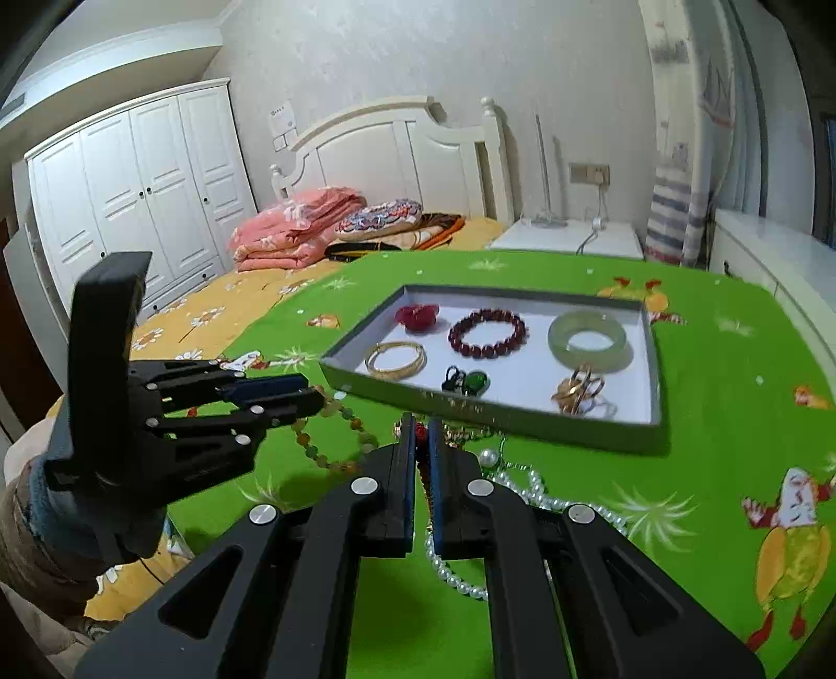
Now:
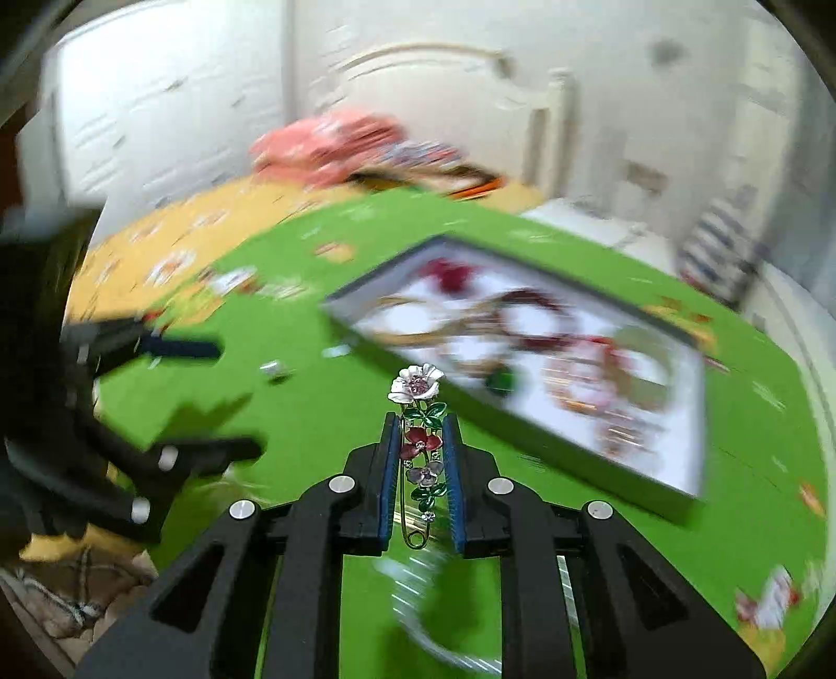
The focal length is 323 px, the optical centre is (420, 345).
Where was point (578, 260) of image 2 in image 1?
[531, 272]
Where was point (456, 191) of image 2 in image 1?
[422, 242]
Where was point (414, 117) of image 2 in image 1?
[368, 182]
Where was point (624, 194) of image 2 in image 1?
[576, 196]
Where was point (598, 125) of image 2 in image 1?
[534, 140]
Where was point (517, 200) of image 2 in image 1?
[480, 234]
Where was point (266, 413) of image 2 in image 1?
[297, 450]
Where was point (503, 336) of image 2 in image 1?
[472, 350]
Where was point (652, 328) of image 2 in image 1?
[599, 306]
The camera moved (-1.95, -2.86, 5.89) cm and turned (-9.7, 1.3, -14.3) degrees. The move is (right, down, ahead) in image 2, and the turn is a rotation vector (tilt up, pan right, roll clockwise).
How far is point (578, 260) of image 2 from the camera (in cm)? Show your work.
In image 1: (531, 272)
Lens distortion: too large to triangulate
Depth by eye ≈ 36.8 cm
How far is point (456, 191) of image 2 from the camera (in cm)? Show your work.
In image 1: (422, 242)
Lens distortion: too large to triangulate
Depth by eye ≈ 102.6 cm
